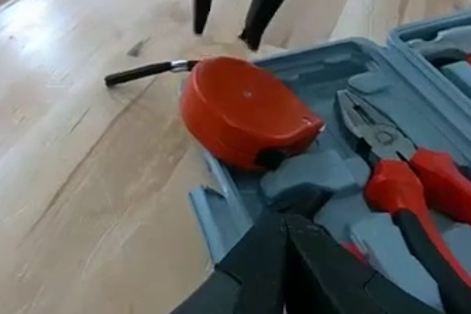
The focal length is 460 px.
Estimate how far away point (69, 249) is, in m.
0.224
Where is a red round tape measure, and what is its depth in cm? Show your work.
Pixel: (250, 121)
Opposite edges: (194, 67), (287, 156)
Apparent size = √((287 − 194)² + (156 − 67)²) = 129 px
Actual size ≈ 6.3 cm
Depth = focal length × actual size / apparent size = 460 × 6.3 / 129 = 22.5 cm
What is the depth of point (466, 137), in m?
0.216
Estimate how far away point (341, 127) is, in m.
0.242
